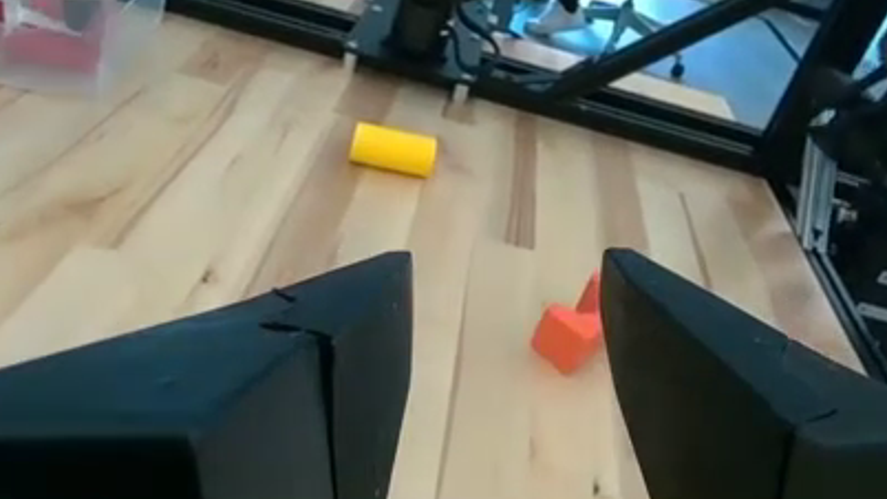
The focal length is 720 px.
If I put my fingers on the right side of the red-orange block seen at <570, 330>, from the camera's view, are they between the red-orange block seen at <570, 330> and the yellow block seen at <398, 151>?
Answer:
No.
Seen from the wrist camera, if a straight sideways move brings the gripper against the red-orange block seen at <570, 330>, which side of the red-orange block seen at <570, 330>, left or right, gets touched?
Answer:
Left.
